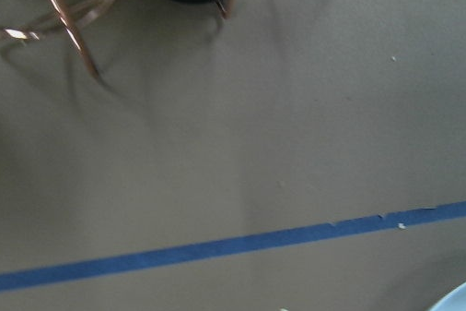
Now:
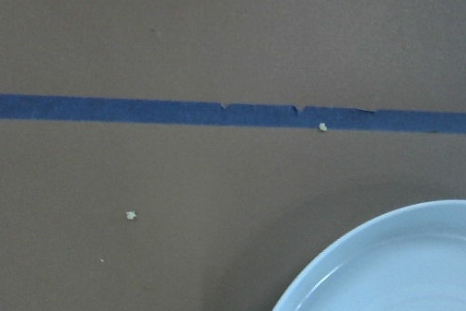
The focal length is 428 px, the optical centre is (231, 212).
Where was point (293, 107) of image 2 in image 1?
[378, 216]
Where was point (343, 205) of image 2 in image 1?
[424, 278]
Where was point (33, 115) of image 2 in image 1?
[211, 255]
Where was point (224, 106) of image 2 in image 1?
[332, 224]
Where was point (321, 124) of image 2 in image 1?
[400, 224]
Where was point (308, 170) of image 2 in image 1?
[397, 258]
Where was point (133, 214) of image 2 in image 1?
[285, 310]
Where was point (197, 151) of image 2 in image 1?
[320, 259]
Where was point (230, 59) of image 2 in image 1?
[331, 191]
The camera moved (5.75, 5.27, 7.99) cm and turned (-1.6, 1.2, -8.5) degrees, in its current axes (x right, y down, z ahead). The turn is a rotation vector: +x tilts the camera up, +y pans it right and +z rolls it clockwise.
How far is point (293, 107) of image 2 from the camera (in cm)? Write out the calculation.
Same point in image 1: (378, 216)
Lens distortion: small
Without the rotation = (378, 216) rotated by (1.6, -1.2, 8.5) degrees = (367, 225)
Parallax in y = 225 - 107 = 118 px
Pixels from centre = 225 - 212 = 13 px
Depth = (focal length × move down - pixels from centre × move ahead) / parallax = (428 × 5.27 - 13 × 7.99) / 118 = (2255.56 - 103.87) / 118 = 2151.69 / 118 = 18.2 cm
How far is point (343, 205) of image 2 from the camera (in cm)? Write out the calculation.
Same point in image 1: (424, 278)
Lens distortion: small
Without the rotation = (424, 278) rotated by (1.6, -1.2, 8.5) degrees = (402, 292)
Parallax in y = 292 - 205 = 87 px
Pixels from centre = 292 - 212 = 80 px
Depth = (focal length × move down - pixels from centre × move ahead) / parallax = (428 × 5.27 - 80 × 7.99) / 87 = (2255.56 - 639.2) / 87 = 1616.36 / 87 = 18.6 cm
